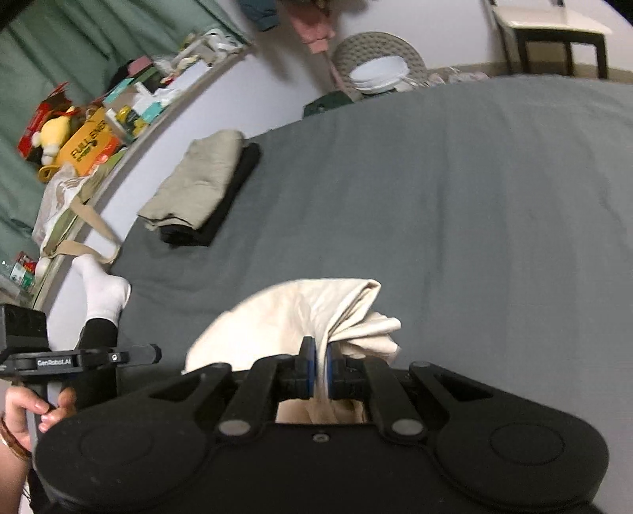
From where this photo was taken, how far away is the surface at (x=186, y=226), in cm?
39.7
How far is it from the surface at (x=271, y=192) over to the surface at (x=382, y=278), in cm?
22.9
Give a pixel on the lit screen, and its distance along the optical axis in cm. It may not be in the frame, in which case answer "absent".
absent
